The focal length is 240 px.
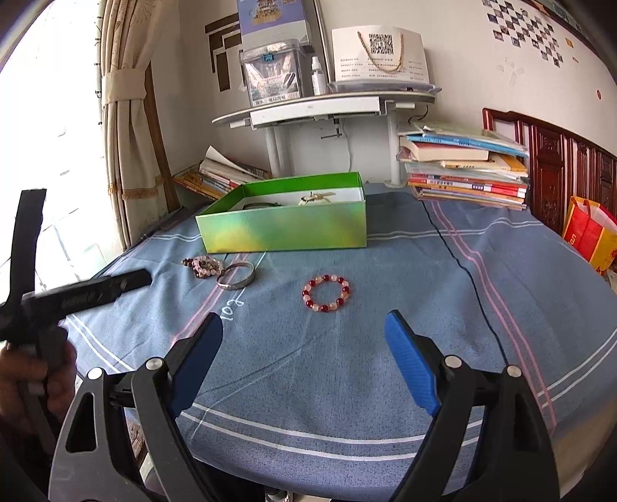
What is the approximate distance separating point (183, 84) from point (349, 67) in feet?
1.889

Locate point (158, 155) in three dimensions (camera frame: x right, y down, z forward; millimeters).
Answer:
(-420, -272, 546)

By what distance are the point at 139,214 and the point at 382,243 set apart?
23.09 inches

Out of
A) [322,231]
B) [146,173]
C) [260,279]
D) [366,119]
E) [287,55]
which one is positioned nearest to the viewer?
[260,279]

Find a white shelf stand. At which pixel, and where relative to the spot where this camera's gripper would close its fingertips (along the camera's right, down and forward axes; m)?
(328, 108), offset (0.041, -0.291, 0.242)

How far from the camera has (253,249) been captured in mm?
382

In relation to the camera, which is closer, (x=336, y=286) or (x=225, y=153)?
(x=336, y=286)

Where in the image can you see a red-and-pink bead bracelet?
[327, 292]

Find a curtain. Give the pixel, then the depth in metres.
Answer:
[127,116], 0.393 metres

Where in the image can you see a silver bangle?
(236, 274)

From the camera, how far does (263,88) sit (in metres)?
0.483

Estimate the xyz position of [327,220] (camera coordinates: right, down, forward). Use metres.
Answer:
(0.032, -0.043, 0.335)

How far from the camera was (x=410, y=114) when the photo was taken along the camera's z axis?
0.521 m

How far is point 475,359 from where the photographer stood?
0.154m

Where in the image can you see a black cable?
(476,291)

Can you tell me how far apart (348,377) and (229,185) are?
0.593 metres

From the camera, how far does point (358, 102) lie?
1.161ft

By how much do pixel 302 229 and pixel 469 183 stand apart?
387 mm

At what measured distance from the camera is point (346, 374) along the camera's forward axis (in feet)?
0.580

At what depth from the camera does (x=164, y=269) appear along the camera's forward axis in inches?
14.69

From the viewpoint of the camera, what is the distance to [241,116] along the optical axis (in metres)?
0.419

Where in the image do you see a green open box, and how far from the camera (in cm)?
(285, 228), 35.2 cm

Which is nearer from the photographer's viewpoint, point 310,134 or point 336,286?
point 336,286
